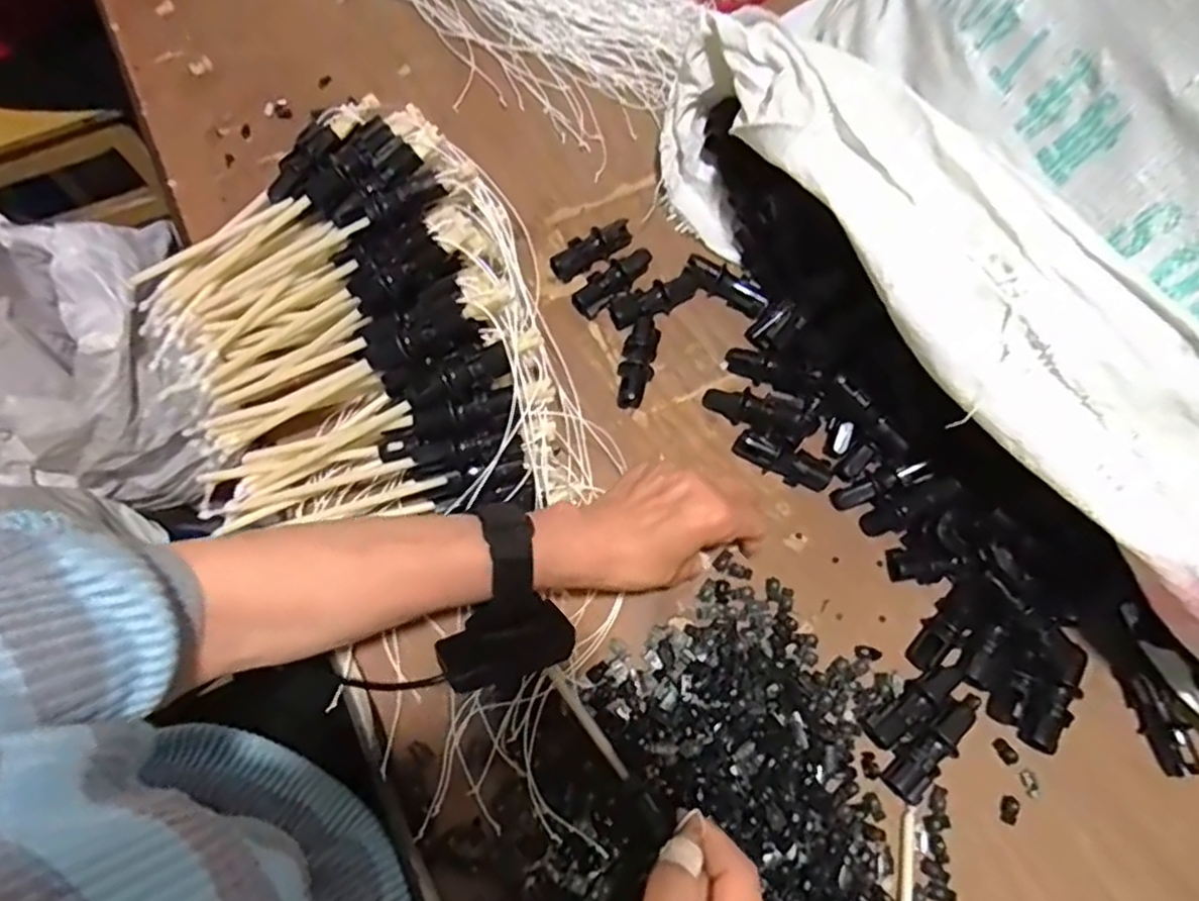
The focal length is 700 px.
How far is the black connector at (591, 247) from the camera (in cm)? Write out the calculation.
Opposite edges: (550, 269), (628, 222)
Real size: about 6.8 cm
Apparent size = sqrt((628 - 550)^2 + (269 - 222)^2) = 91 px
Distance from the camera = focal length * real size / apparent size = 700 * 6.8 / 91 = 52.3 cm
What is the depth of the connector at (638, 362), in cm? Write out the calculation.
Opposite edges: (645, 316), (628, 409)
Real size: about 6.8 cm
Apparent size = sqrt((645 - 628)^2 + (409 - 316)^2) = 95 px
Distance from the camera = focal length * real size / apparent size = 700 * 6.8 / 95 = 50.1 cm
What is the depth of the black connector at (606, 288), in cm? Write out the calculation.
Opposite edges: (577, 310), (649, 251)
Real size: about 6.9 cm
Apparent size = sqrt((649 - 577)^2 + (310 - 251)^2) = 93 px
Distance from the camera = focal length * real size / apparent size = 700 * 6.9 / 93 = 51.9 cm
